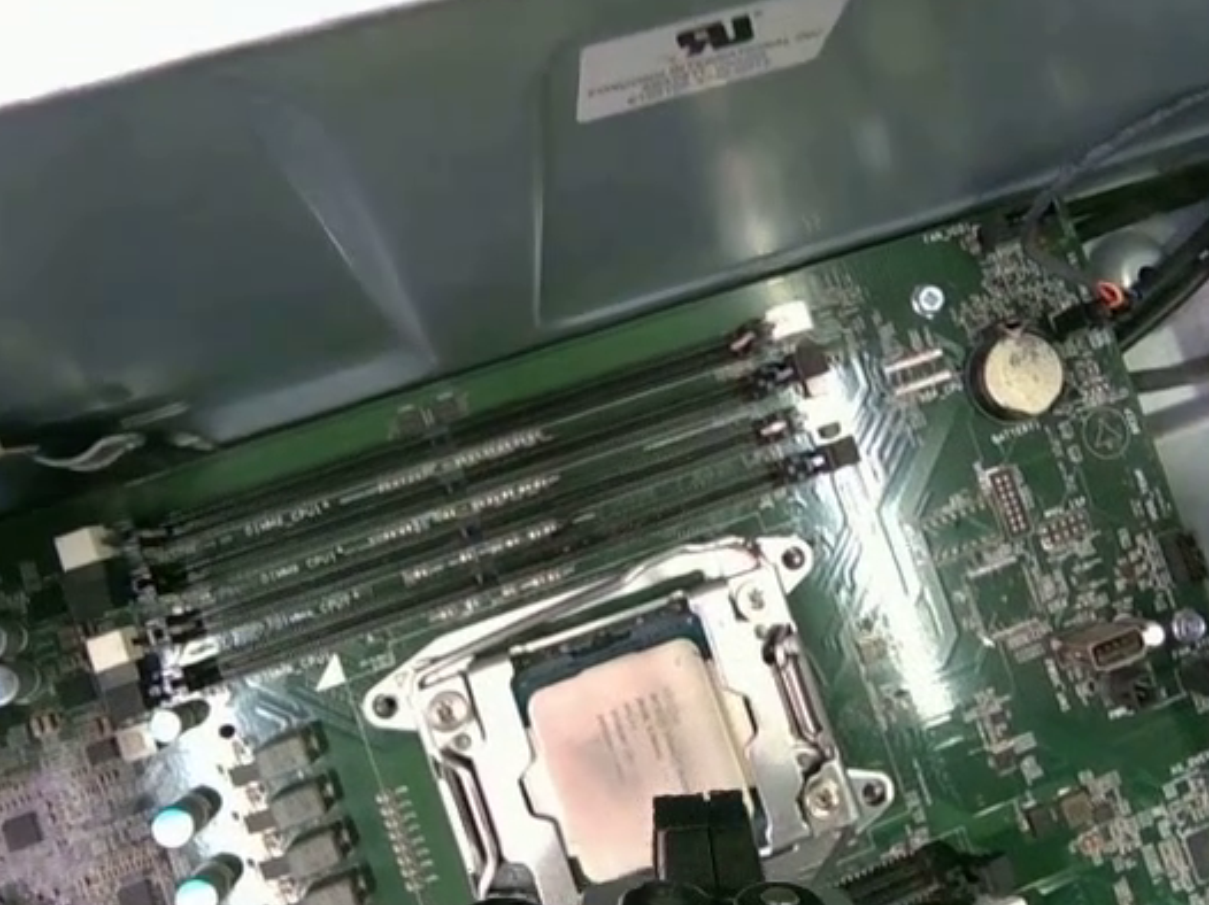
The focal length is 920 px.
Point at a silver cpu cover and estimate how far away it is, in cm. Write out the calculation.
Location: (580, 706)
Endpoints: (449, 812), (814, 688)
Span in the image = √((814 - 449)² + (812 - 688)²) = 385 px
Physical span ≈ 8.2 cm
Distance from the camera = focal length · physical span / span in the image = 920 · 8.2 / 385 = 19.6 cm
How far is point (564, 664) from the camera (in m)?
0.194
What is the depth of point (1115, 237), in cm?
24.2
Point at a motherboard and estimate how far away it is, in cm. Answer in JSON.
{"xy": [821, 540], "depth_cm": 20.8}
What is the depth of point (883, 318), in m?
0.215
